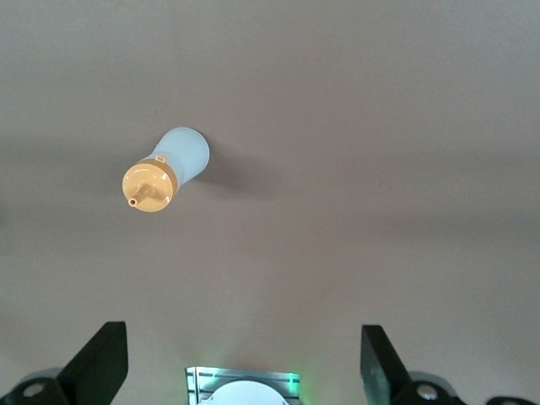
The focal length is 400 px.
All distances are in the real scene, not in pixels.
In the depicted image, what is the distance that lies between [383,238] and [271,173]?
18.9 centimetres

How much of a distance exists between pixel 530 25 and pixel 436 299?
1.287 ft

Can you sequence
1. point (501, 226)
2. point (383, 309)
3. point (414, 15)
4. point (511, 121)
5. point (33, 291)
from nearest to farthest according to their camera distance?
1. point (414, 15)
2. point (511, 121)
3. point (501, 226)
4. point (383, 309)
5. point (33, 291)

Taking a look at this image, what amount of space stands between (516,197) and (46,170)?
670mm

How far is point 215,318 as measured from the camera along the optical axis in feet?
2.146

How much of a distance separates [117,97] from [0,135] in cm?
19.1

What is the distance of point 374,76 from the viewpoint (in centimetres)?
49.9

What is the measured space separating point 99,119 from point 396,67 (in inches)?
15.87

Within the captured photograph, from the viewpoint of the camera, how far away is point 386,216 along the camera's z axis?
22.30 inches

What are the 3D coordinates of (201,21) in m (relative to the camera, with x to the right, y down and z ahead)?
(-0.086, -0.228, 0.492)

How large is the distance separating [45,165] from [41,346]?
33.9cm

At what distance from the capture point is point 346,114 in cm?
51.9

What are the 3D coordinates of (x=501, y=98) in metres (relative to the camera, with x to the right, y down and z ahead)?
(0.294, -0.132, 0.496)

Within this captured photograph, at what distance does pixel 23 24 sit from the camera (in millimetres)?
512

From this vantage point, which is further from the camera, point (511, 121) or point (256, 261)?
point (256, 261)

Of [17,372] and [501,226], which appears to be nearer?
[501,226]

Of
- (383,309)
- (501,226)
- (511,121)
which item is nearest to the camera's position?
(511,121)

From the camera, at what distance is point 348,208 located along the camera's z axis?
0.567m

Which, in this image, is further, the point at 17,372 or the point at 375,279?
the point at 17,372

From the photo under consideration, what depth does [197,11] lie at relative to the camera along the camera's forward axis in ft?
1.603

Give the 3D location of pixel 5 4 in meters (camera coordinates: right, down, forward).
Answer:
(-0.342, -0.256, 0.505)

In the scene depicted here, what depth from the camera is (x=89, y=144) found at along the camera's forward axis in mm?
564

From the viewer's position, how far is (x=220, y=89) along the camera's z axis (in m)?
0.521
